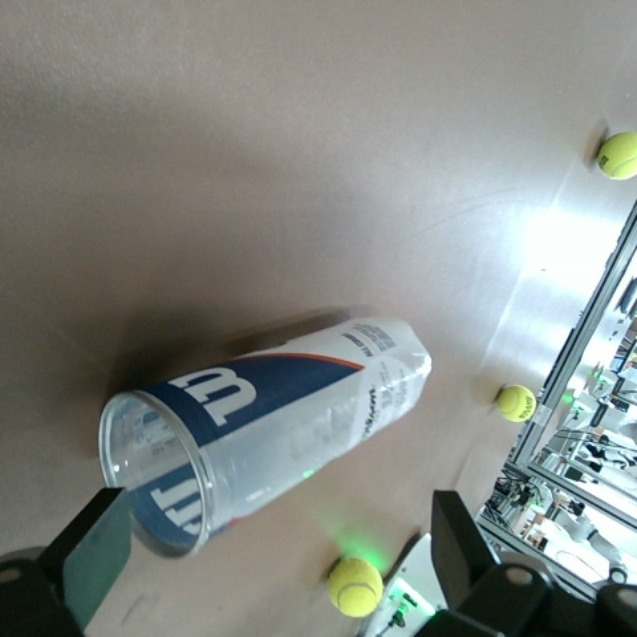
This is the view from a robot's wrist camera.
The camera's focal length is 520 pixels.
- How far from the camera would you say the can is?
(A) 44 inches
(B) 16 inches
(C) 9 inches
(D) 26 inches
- C
